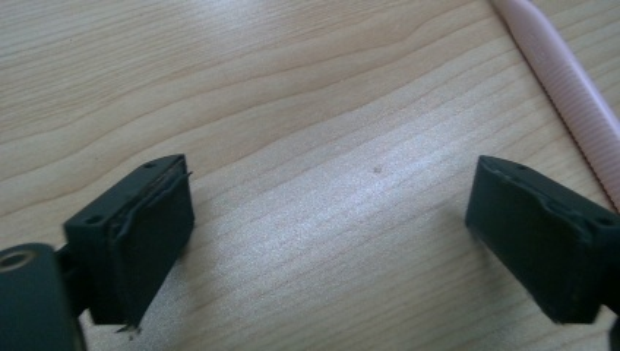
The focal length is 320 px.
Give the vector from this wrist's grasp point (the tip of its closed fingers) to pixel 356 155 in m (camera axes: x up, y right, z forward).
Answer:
(0.009, 0.006, 0.001)

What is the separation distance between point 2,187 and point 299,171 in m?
0.099

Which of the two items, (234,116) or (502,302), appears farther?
(234,116)

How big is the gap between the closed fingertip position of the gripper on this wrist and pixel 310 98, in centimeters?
3.4

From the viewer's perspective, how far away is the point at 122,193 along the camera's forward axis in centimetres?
6.9

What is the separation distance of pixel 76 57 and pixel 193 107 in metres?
0.056

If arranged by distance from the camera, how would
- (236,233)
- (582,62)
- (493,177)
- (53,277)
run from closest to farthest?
(53,277)
(493,177)
(236,233)
(582,62)

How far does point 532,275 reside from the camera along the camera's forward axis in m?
0.070

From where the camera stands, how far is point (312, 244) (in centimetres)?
10.0

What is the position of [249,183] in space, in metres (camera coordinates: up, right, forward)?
(-0.003, -0.021, 0.107)

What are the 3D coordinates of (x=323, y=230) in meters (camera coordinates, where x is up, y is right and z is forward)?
(-0.017, 0.004, 0.102)

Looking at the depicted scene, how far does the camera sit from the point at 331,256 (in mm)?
98

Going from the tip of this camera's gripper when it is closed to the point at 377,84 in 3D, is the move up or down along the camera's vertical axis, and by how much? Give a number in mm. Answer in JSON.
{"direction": "up", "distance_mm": 38}

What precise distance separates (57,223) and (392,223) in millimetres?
108

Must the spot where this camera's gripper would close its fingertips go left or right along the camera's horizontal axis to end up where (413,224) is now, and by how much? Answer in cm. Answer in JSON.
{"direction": "right", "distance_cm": 2.4}

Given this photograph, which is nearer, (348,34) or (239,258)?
(239,258)

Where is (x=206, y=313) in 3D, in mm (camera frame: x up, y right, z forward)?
(-40, -30, 91)

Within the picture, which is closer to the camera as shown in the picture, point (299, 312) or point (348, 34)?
point (299, 312)

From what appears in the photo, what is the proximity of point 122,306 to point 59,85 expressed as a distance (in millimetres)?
104

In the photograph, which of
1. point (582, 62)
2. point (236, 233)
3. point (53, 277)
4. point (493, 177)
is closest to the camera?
point (53, 277)

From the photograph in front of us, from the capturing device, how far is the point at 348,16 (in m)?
0.139

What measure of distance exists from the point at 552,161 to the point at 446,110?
0.041m

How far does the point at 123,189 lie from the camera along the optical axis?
70 mm

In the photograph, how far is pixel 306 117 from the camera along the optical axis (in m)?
0.118

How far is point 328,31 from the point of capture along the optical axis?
136 millimetres

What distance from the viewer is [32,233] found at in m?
0.099
